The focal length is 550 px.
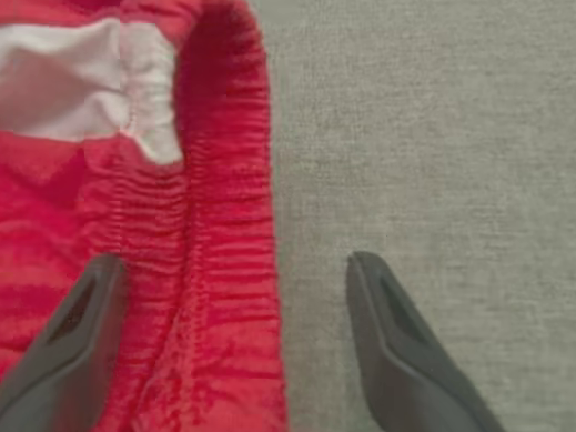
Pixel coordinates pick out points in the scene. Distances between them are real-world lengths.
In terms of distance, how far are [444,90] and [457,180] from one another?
3.5 cm

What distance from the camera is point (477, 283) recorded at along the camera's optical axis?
0.376 feet

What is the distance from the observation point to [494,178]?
0.133 meters

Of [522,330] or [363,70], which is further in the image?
[363,70]

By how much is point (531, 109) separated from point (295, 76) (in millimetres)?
64

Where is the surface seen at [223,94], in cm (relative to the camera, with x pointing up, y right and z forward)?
(2.7, -1.5, 12.0)

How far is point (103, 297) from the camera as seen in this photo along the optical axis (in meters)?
0.090

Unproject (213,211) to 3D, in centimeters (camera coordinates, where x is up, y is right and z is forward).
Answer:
(0.1, -1.6, 11.7)

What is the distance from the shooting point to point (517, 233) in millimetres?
123

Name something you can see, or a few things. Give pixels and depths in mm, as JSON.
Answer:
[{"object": "elastic waistband", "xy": [226, 219], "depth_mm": 116}]

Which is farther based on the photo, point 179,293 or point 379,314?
point 179,293

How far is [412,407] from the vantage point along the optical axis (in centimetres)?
7.6

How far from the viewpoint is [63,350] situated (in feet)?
0.257

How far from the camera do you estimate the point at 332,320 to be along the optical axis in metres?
0.111

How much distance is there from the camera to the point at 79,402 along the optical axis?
7.8cm

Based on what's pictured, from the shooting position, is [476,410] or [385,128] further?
[385,128]

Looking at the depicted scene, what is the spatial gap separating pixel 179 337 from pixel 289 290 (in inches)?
1.00
